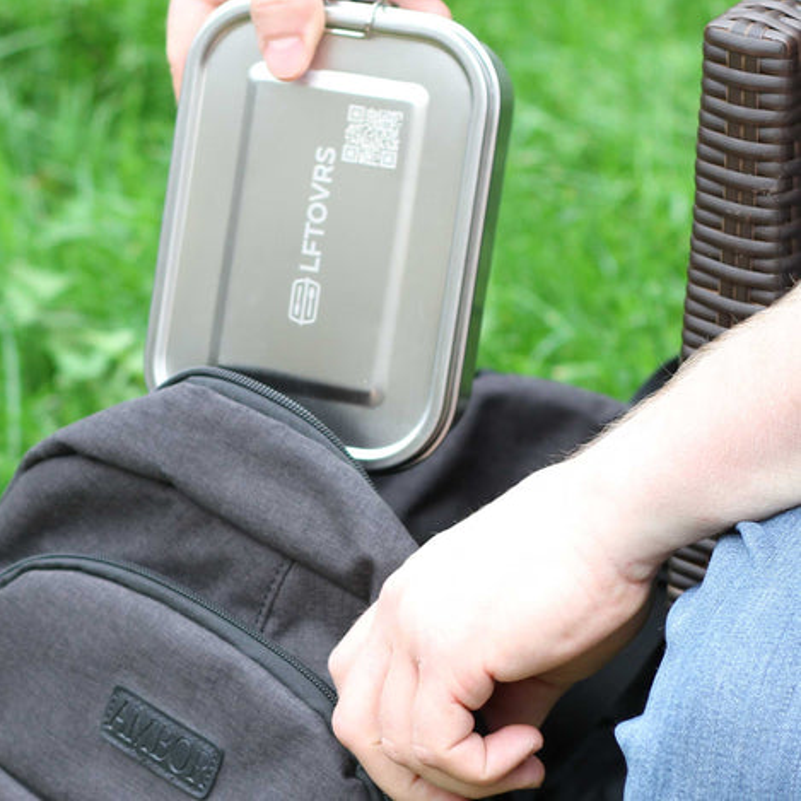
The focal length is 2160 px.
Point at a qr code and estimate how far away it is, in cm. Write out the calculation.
Pixel: (373, 137)
Opposite edges: (369, 106), (374, 166)
Size in the image = √((374 - 369)² + (166 - 106)²) = 60 px
Real size ≈ 2.5 cm
Depth = focal length · real size / size in the image = 2160 · 2.5 / 60 = 90.0 cm
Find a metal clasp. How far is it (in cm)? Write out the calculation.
Pixel: (361, 2)
Opposite edges: (327, 28), (398, 5)
Size in the image = √((398 - 327)² + (28 - 5)²) = 75 px
Real size ≈ 3.2 cm
Depth = focal length · real size / size in the image = 2160 · 3.2 / 75 = 92.2 cm
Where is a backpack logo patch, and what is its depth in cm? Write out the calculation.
Pixel: (161, 743)
Opposite edges: (106, 704), (214, 781)
Size in the image = √((214 - 106)² + (781 - 704)²) = 133 px
Real size ≈ 5.1 cm
Depth = focal length · real size / size in the image = 2160 · 5.1 / 133 = 82.8 cm
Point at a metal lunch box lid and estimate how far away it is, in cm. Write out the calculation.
Pixel: (337, 219)
Opposite edges: (347, 0), (350, 451)
Size in the image = √((350 - 347)² + (451 - 0)²) = 451 px
Real size ≈ 19.3 cm
Depth = focal length · real size / size in the image = 2160 · 19.3 / 451 = 92.4 cm
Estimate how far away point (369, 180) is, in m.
0.92
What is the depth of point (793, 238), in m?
0.85
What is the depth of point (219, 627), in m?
0.84
